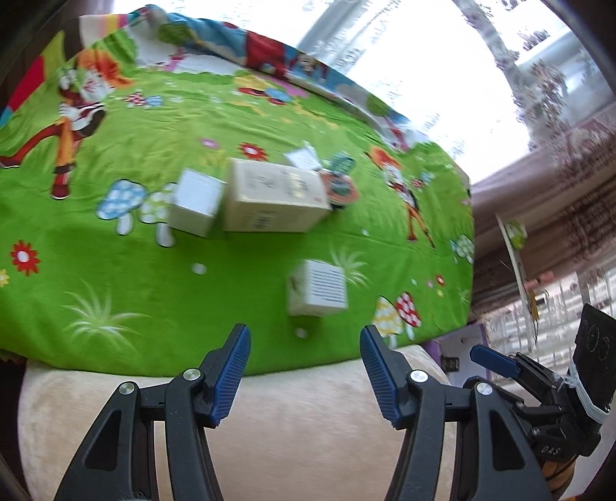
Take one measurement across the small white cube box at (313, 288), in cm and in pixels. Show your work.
Real span: about 5.8 cm
Edges: (286, 288), (346, 288)
Span in pixels = 346 - 286 = 60 px
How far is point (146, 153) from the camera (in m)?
0.198
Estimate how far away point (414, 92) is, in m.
0.539
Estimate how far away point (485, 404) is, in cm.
5.2
